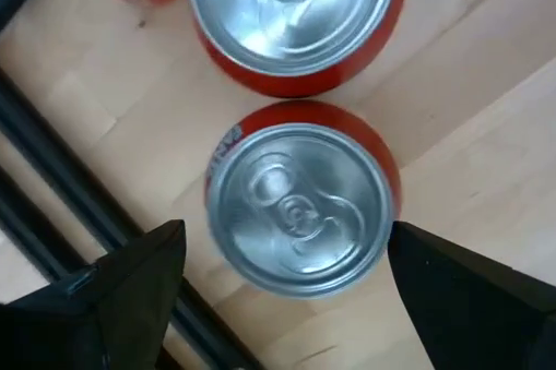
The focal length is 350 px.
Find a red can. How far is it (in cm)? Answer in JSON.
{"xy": [296, 31], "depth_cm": 9.6}
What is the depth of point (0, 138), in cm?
25.4
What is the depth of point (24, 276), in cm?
27.7
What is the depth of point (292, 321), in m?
0.251
